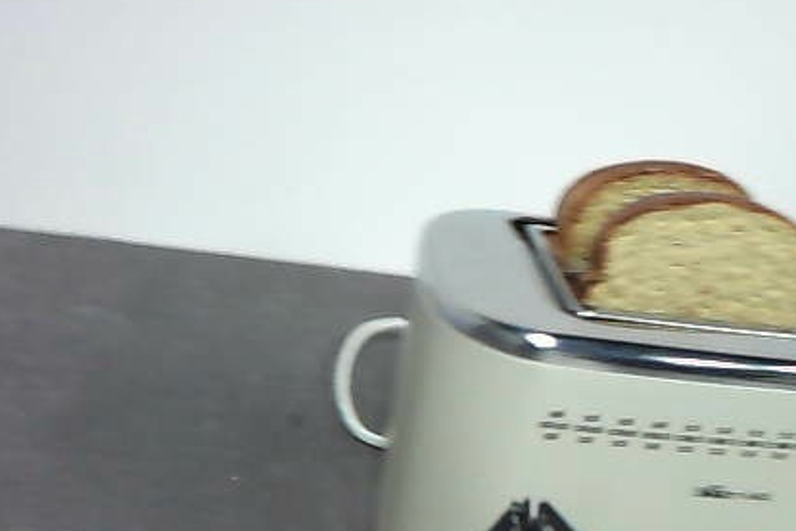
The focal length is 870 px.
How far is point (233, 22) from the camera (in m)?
0.711
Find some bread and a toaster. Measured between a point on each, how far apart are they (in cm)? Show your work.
Bread: at (683, 253), depth ≈ 35.4 cm
Toaster: at (756, 474), depth ≈ 34.2 cm
Offset in the image plane ≈ 9.2 cm
Depth offset = 35.4 − 34.2 = 1.2 cm
Total distance = √(offset in the image plane² + depth offset²) = √(9.2² + 1.2²) = 9.3 cm
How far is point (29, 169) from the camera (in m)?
0.730
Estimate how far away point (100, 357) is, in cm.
58.7
